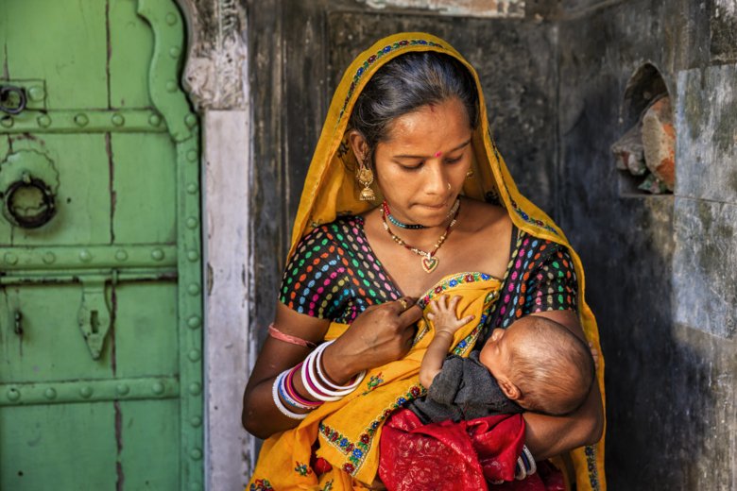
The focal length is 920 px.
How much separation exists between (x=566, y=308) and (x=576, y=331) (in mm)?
63

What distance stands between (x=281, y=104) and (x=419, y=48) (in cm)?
87

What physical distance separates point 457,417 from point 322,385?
1.17ft

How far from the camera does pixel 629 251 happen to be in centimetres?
282

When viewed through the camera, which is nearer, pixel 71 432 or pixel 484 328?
pixel 484 328

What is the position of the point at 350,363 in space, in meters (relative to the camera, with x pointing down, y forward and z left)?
(0.29, 2.23, 0.04)

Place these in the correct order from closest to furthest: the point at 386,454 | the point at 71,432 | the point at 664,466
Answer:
the point at 386,454 → the point at 664,466 → the point at 71,432

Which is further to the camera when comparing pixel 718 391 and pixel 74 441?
pixel 74 441

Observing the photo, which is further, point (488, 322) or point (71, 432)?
point (71, 432)

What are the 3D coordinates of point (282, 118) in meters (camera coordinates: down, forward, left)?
(-0.42, 3.02, 0.29)

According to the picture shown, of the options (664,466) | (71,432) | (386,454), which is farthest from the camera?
(71,432)

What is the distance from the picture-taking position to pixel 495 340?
2.16 metres

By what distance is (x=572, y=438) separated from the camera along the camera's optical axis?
2.20 meters

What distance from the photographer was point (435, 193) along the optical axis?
2189mm

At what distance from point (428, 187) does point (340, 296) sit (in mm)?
419

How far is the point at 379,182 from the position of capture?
2.32 m

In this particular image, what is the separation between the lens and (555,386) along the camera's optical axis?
204 centimetres

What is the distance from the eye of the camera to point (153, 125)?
308 centimetres

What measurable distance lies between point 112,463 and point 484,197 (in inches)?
63.6

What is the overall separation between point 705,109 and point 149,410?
2.05 metres

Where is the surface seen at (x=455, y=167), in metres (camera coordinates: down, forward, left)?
(-0.19, 2.23, -0.21)

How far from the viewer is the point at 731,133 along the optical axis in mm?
2277

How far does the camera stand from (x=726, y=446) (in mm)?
2352
